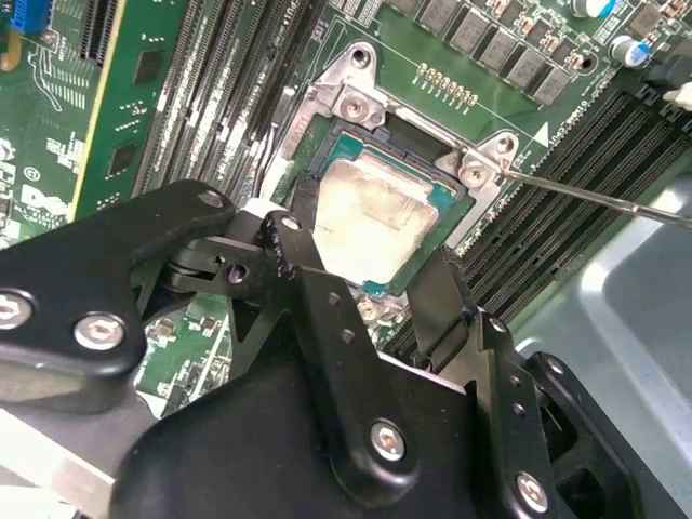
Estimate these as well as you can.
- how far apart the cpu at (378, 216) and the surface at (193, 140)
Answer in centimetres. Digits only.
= 6.7
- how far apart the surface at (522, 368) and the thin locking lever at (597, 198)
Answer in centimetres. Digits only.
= 7.7
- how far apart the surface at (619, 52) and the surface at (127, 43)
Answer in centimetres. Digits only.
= 13.5
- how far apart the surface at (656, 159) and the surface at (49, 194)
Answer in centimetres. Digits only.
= 21.3
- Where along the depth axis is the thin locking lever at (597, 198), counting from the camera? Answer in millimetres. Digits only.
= 151
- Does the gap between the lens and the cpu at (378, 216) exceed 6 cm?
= yes
